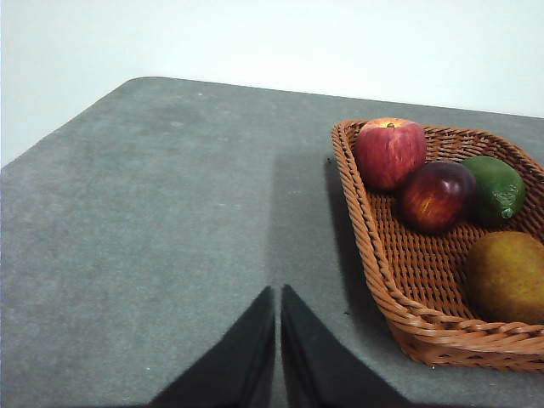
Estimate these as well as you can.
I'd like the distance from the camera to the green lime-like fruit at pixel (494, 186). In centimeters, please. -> 33.9 centimetres
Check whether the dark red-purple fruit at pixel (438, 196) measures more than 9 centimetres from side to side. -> nope
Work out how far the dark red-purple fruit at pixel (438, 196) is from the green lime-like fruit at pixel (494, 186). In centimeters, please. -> 6.3 centimetres
